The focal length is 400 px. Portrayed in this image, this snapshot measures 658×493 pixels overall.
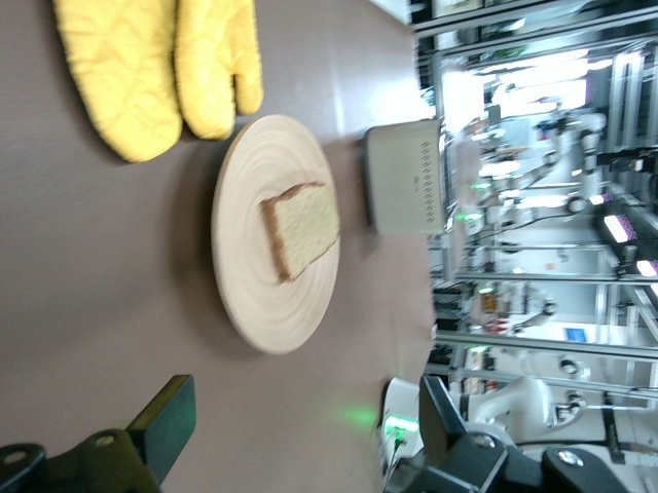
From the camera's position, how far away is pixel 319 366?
69.2 centimetres

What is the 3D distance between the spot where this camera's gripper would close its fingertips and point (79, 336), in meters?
0.234

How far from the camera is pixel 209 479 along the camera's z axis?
0.439m

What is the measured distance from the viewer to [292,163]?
1.814 ft

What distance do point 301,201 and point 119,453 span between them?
46.8cm

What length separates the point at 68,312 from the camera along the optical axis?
299mm

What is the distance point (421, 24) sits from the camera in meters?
1.318

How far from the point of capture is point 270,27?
0.555m

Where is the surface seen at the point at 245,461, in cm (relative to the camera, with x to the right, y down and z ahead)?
(-10.9, 26.5, 49.7)

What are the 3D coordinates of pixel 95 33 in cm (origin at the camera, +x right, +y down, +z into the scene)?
(-18.1, -16.6, 30.1)

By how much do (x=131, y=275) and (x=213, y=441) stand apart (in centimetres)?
21.8

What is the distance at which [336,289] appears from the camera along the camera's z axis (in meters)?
0.758

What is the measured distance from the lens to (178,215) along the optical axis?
399 millimetres

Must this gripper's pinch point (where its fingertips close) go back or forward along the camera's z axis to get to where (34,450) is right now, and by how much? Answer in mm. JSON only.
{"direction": "back", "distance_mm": 64}

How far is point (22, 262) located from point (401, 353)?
3.441ft

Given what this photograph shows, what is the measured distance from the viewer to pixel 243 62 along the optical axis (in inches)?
18.45

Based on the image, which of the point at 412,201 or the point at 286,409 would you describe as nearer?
the point at 286,409

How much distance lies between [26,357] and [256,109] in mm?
360

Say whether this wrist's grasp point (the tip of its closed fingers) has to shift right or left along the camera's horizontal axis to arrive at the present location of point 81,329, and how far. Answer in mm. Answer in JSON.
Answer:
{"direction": "left", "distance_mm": 185}

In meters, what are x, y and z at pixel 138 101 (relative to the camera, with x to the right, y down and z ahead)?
(-0.164, -0.127, 0.335)

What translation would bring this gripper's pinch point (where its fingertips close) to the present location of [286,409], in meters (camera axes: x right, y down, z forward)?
(-0.058, 0.173, 0.425)

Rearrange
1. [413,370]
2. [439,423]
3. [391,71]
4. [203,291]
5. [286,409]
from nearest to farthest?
[439,423]
[203,291]
[286,409]
[391,71]
[413,370]

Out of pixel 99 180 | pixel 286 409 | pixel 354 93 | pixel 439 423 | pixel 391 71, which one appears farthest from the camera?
pixel 391 71

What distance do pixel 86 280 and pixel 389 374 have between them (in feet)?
2.917

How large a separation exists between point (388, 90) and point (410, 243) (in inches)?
18.99

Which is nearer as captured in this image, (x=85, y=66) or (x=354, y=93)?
(x=85, y=66)

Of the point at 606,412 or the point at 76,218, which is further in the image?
the point at 606,412
